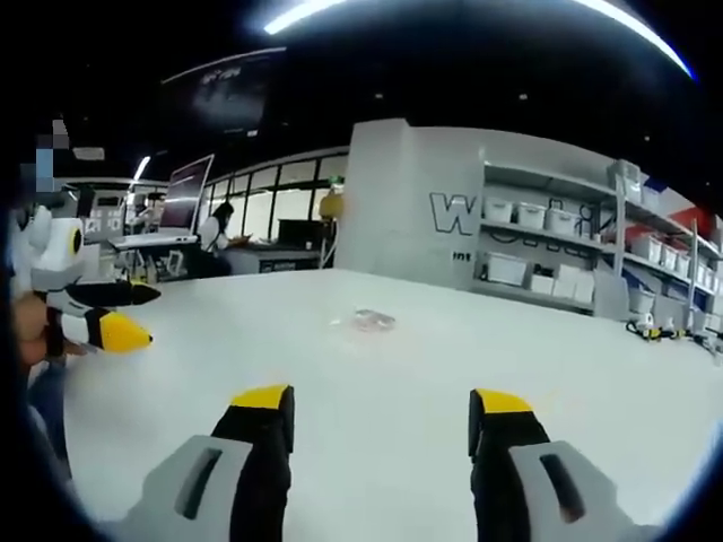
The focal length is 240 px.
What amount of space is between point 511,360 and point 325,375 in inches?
11.72

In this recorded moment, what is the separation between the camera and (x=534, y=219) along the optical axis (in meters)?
1.867

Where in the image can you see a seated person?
[216,232]

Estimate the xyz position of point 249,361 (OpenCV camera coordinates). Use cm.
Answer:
(-15.5, 9.9, 25.4)

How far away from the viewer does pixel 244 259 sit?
2.216 metres

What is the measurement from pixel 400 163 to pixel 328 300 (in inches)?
102.61

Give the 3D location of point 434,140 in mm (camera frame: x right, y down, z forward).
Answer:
(767, -1822, 2624)

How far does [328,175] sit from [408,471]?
4292 mm

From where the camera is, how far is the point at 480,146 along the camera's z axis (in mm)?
2437

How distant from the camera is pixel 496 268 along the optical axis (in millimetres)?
2146

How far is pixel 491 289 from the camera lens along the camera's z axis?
2.102 m

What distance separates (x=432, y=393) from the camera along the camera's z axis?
246 mm

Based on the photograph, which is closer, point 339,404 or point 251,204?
point 339,404

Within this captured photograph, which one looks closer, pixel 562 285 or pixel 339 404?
pixel 339 404

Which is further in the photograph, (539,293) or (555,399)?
(539,293)

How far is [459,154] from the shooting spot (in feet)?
8.348

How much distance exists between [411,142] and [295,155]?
7.945 feet

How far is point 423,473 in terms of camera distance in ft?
0.428

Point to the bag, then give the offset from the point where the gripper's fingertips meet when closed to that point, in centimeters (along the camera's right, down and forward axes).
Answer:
[372,322], offset (-1.6, 2.4, 33.5)
